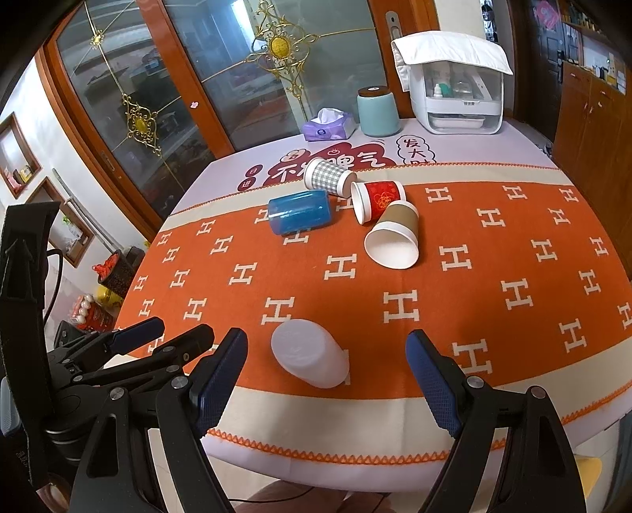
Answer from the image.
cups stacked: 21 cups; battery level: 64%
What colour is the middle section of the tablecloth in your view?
The middle section of the tablecloth is orange.
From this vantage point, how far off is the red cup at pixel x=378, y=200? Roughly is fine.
The red cup at pixel x=378, y=200 appears at a camera distance of 363 millimetres.
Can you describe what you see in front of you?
I see a table with a patterned cloth, several cups lying on it, a tissue box and a clear container near the back, and black gripper arms in the foreground.
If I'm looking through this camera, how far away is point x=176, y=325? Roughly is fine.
In camera coordinates, point x=176, y=325 has a depth of 391 millimetres.
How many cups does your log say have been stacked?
21 cups
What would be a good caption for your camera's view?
Toppled cups on a dining table await a pair of grippers.
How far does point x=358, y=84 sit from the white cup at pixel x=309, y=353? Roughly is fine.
From the white cup at pixel x=309, y=353 to point x=358, y=84 it is 828 millimetres.
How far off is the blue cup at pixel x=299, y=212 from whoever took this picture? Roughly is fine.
The camera sees the blue cup at pixel x=299, y=212 at a depth of 402 millimetres.
